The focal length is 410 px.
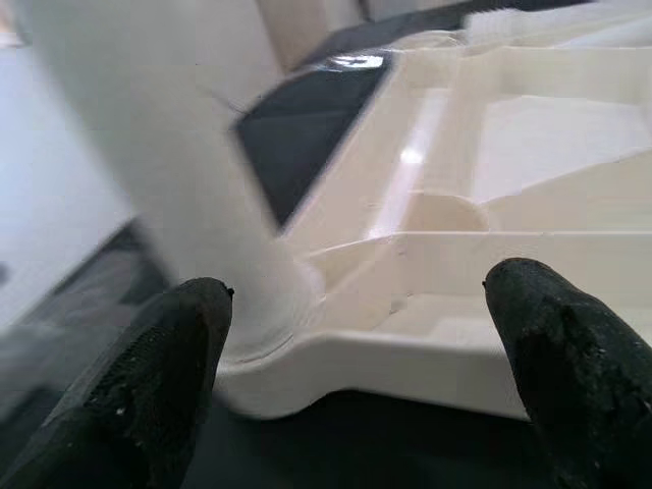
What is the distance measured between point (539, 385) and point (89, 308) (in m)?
0.248

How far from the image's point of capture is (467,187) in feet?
0.743

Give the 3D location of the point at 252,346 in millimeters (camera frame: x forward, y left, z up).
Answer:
(139, 25, -36)

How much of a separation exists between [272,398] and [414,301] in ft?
0.232

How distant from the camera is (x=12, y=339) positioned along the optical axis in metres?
0.241

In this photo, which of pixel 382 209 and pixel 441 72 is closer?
pixel 382 209

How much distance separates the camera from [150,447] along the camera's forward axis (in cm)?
6.5

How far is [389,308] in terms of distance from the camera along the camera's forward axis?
0.175m

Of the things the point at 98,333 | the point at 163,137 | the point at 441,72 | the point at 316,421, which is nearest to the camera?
the point at 163,137

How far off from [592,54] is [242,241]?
270 millimetres

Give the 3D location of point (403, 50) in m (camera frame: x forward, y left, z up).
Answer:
(0.338, -0.063, 0.156)

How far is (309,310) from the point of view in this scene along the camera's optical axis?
14.9 centimetres

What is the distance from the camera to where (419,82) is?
32.4 centimetres

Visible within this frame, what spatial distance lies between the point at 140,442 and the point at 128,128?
7.6cm

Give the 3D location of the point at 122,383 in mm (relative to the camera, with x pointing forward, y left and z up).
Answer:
(62, 31, -21)

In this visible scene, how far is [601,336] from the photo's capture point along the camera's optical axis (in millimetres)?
64

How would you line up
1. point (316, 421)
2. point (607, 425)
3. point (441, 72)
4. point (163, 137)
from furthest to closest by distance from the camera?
1. point (441, 72)
2. point (316, 421)
3. point (163, 137)
4. point (607, 425)

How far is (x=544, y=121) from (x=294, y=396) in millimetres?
228

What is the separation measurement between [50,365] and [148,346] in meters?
0.191

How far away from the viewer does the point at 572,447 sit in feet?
0.224

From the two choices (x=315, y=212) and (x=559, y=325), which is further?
(x=315, y=212)

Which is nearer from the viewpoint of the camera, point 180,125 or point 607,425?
point 607,425

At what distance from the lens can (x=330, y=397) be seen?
0.154 meters
